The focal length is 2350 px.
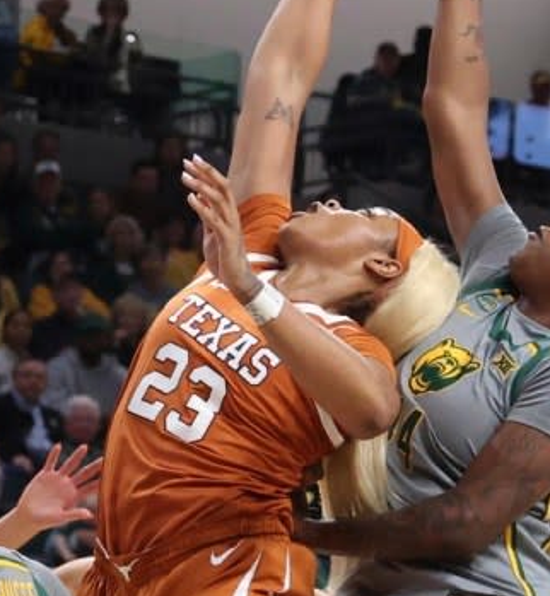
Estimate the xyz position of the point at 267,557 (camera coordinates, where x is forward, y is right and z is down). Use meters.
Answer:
(3.83, -0.01, 0.42)

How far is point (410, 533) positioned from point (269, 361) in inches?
14.6

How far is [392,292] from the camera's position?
13.5 feet

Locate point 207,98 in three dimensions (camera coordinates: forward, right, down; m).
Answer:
(15.07, -0.43, -1.28)

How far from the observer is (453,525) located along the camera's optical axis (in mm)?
3773

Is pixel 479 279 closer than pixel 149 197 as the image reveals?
Yes

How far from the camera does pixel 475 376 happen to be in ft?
13.1

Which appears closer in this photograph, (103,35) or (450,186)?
(450,186)

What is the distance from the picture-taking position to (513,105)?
49.7 ft

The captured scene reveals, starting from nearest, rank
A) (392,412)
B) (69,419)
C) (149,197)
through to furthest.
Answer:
(392,412) < (69,419) < (149,197)

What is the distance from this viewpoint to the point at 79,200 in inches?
540

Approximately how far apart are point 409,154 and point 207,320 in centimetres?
1088

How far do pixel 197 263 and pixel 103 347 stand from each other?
6.14ft

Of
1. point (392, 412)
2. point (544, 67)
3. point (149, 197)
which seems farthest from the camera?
point (544, 67)

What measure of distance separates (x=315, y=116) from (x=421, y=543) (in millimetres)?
12385

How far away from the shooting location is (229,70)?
15646mm

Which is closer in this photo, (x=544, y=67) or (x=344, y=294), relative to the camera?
(x=344, y=294)

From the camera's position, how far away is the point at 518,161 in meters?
14.8

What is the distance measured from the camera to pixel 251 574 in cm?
380

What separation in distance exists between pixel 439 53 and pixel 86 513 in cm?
110

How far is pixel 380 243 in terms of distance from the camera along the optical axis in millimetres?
4090

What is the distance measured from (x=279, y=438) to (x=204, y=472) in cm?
14

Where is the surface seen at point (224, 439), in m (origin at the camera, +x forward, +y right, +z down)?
(3.84, -0.08, 0.23)
